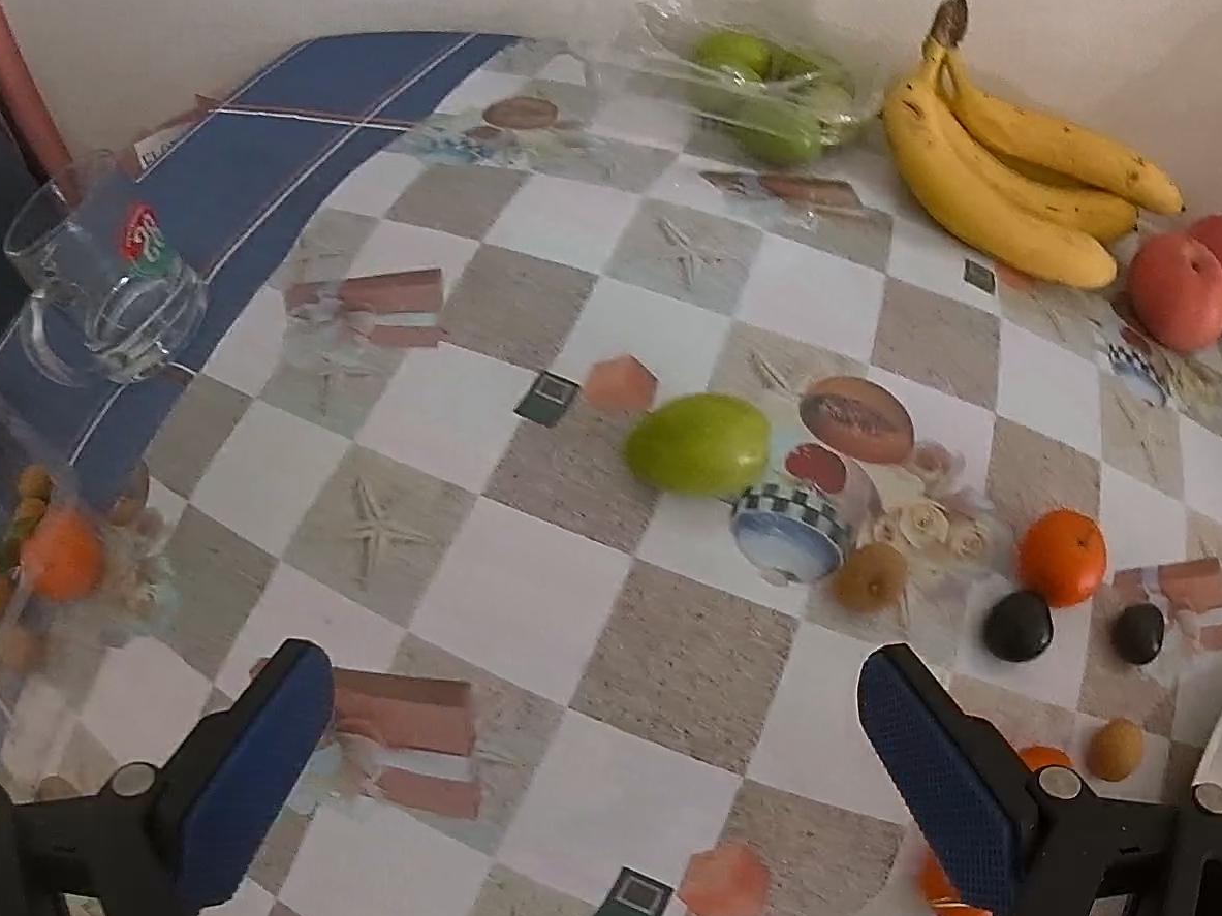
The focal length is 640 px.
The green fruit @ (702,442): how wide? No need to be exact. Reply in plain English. Roughly 0.04 meters.
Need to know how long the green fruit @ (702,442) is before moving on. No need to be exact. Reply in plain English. It's 0.05 meters long.
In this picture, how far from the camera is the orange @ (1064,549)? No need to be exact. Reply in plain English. It's about 0.19 meters away.
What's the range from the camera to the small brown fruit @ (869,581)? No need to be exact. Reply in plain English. Looks like 0.21 meters.
